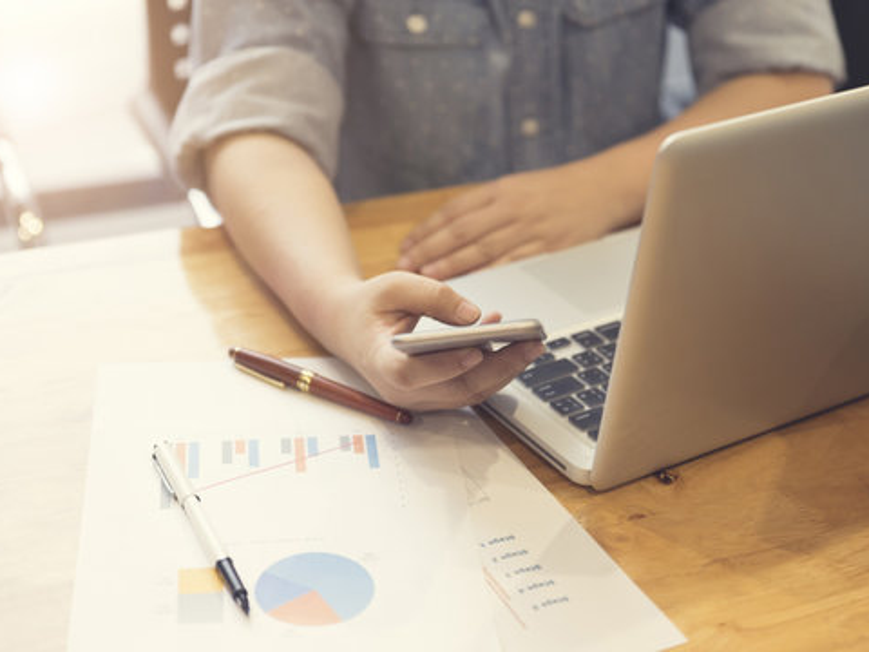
<question>I'm curious how wide the white pen at [198, 520] is.</question>
<answer>11 millimeters</answer>
<question>gripper aperture needed for the ballpoint pen at [314, 384]?</question>
<answer>14 millimeters</answer>
<question>What's the z-distance of the ballpoint pen at [314, 384] from the camera?
A. 1063 millimeters
B. 1506 millimeters
C. 750 millimeters
D. 2134 millimeters</question>
<answer>A</answer>
<question>From the white pen at [198, 520], how far is the ballpoint pen at [314, 384]?
A. 303 millimeters
B. 162 millimeters
C. 567 millimeters
D. 1059 millimeters</question>
<answer>B</answer>
